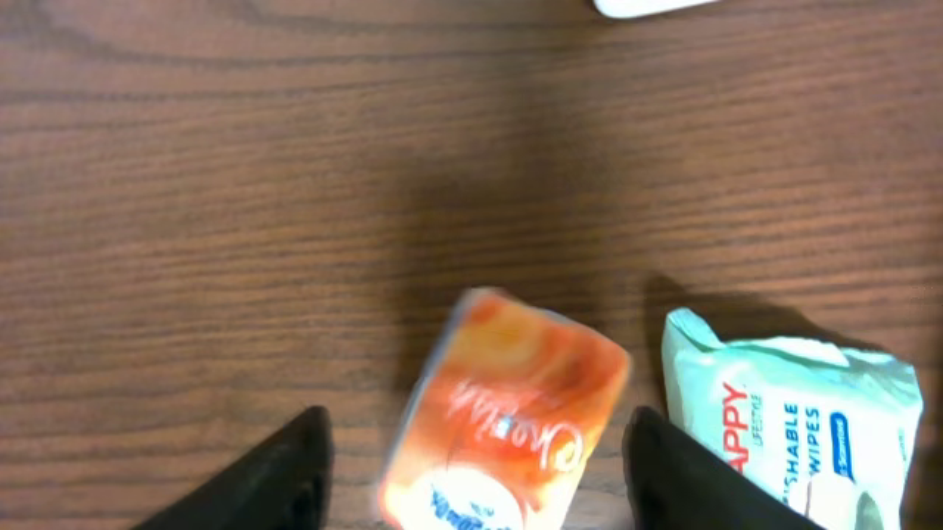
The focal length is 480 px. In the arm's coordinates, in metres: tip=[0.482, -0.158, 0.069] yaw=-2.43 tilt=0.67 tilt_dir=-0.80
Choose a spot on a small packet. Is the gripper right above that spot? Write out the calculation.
Small packet: pixel (519, 389)
Going straight down, the gripper lands at: (477, 416)
Error right in the picture ≈ 0.012 m
Error up in the picture ≈ 0.008 m
Picture right, in the arm's axes = (cos(yaw), sin(yaw)) = (cos(-2.43), sin(-2.43)) = (-0.757, -0.653)
Picture up, in the arm's axes = (-sin(yaw), cos(yaw)) = (0.653, -0.757)
Move = error right × picture right + error up × picture up = 0.012 × (-0.757, -0.653) + 0.008 × (0.653, -0.757) = (-0.004, -0.014) m
Target = tip + move = (0.482, -0.158) + (-0.004, -0.014) = (0.478, -0.172) m
Distance to move = √((-0.004)² + (-0.014)²) = 0.015 m
Lined up (within 0.02 m)? 0.015 < 0.02, so yes
